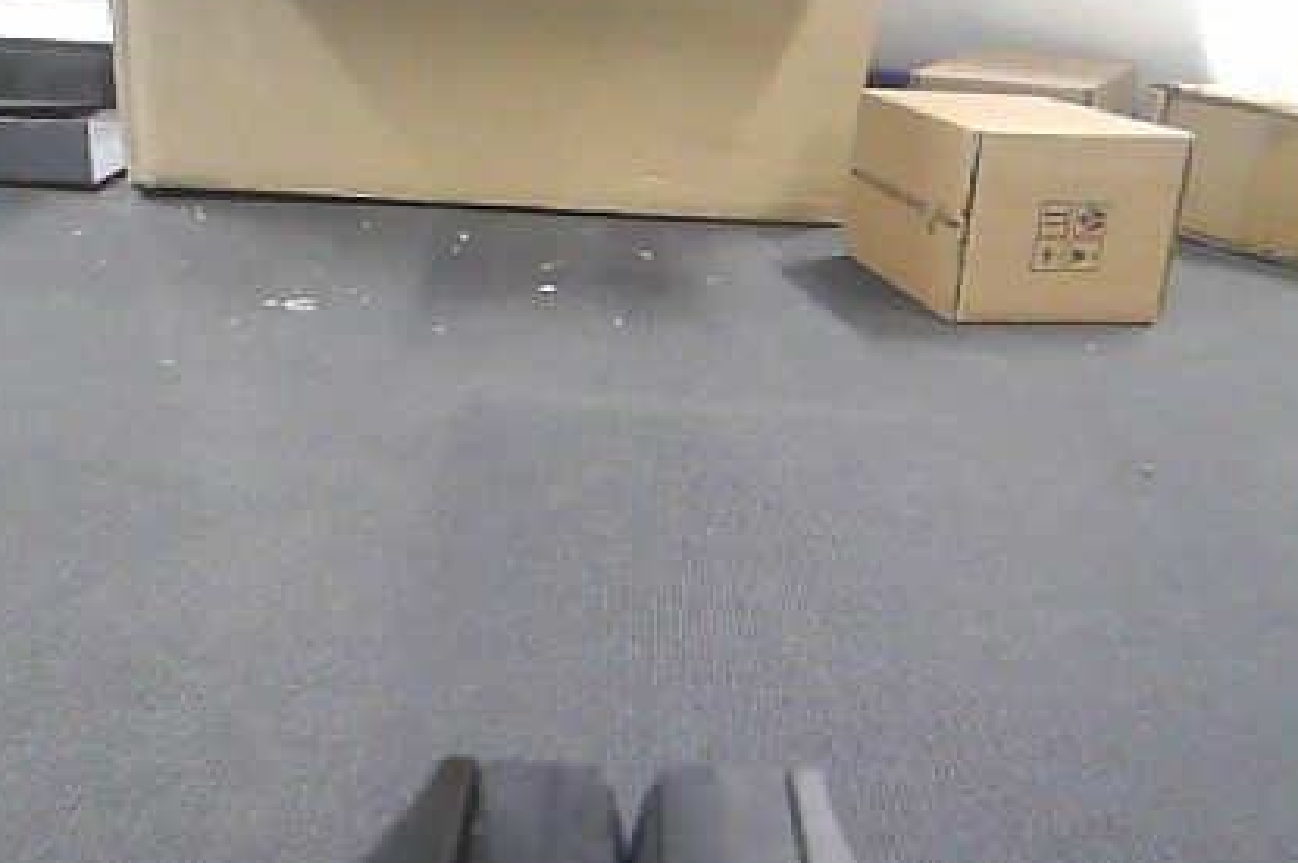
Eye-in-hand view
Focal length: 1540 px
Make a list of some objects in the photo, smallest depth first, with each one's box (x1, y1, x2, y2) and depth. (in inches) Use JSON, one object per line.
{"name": "small brown cardboard box", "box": [844, 91, 1192, 322], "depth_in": 28.4}
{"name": "small brown cardboard box", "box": [910, 50, 1142, 116], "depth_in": 37.3}

